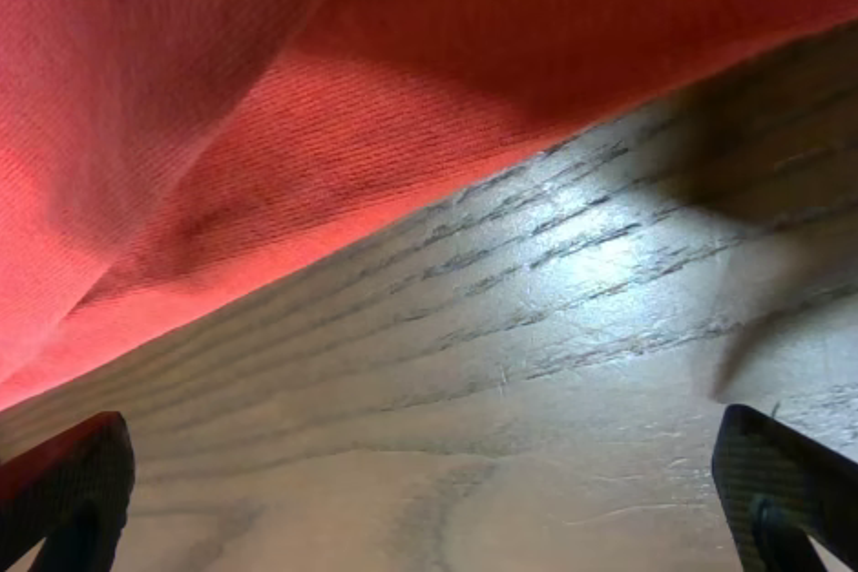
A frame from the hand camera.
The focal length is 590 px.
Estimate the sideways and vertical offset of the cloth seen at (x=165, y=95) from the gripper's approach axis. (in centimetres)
left: 3.9; up: 5.3
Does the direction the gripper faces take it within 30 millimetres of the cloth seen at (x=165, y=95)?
No.
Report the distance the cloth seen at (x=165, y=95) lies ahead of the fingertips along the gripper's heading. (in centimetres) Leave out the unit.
2.1
